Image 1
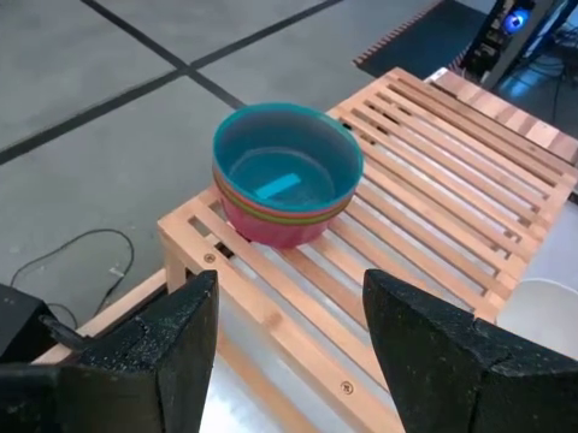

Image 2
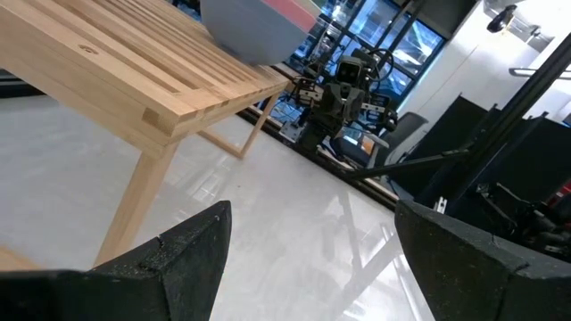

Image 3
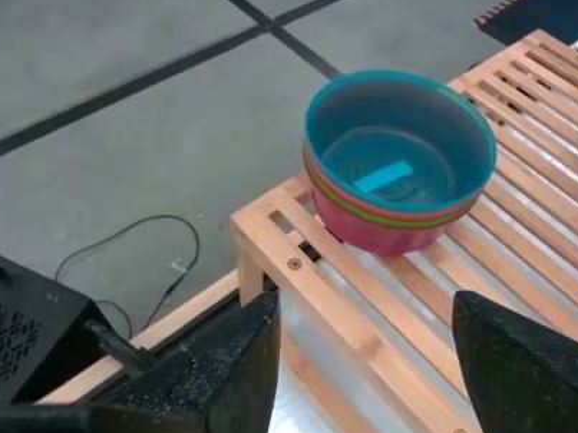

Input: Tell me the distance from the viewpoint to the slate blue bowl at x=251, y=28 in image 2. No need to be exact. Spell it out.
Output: One foot.
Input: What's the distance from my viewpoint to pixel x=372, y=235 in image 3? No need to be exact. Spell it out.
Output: One foot.
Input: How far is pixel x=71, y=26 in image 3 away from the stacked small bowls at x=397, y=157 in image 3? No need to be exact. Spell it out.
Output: Seven feet.
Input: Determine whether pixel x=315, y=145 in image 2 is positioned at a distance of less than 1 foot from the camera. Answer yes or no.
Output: No.
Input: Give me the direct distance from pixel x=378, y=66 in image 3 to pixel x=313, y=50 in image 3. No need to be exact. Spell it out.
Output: One foot.
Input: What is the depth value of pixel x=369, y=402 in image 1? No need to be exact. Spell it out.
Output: One foot.
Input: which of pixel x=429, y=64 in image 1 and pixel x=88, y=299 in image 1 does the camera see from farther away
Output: Pixel x=429, y=64 in image 1.
